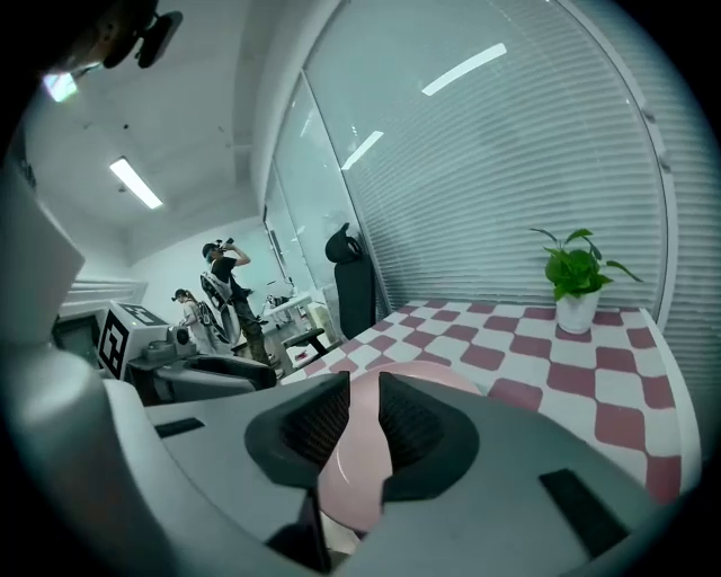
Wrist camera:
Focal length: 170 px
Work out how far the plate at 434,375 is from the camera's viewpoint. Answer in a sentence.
I'd say 255 mm.

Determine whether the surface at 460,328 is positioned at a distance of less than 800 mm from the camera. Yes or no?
yes

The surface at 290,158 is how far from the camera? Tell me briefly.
Roughly 1223 mm.

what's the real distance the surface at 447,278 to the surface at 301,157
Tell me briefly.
Somewhere around 1326 mm.

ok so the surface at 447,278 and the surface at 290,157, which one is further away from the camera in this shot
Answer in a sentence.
The surface at 290,157, it's more distant.

